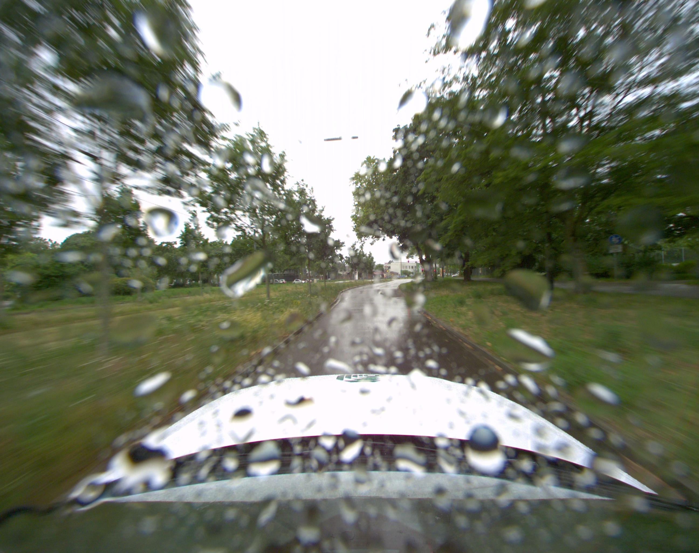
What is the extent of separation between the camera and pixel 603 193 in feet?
30.6

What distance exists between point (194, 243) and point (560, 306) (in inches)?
908

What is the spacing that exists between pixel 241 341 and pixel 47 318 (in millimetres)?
11155

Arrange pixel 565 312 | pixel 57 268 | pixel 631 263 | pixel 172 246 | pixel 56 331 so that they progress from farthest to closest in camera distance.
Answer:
1. pixel 172 246
2. pixel 57 268
3. pixel 631 263
4. pixel 56 331
5. pixel 565 312

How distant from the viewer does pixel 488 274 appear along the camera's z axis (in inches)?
1523

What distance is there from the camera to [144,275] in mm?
30925

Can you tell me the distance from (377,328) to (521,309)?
14.9ft

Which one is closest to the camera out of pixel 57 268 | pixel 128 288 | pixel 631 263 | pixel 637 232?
pixel 631 263

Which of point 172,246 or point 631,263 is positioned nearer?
point 631,263

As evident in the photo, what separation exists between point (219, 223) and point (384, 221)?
13198 millimetres

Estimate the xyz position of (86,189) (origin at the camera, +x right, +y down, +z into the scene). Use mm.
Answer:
(-3842, -1209, 3750)

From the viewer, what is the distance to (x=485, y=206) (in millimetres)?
9572

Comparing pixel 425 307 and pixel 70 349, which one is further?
pixel 425 307

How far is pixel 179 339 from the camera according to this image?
5070mm

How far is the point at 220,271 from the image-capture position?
55067mm

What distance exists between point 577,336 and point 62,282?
106 ft

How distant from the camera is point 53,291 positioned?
20666 millimetres

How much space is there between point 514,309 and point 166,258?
183ft

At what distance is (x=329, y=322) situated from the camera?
8754 mm

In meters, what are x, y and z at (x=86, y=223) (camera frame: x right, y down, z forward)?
(-4.10, -0.78, 4.00)

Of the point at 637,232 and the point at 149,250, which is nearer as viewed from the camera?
the point at 149,250

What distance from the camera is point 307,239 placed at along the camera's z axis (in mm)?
17200

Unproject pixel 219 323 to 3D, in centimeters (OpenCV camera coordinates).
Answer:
(-285, 100, 552)
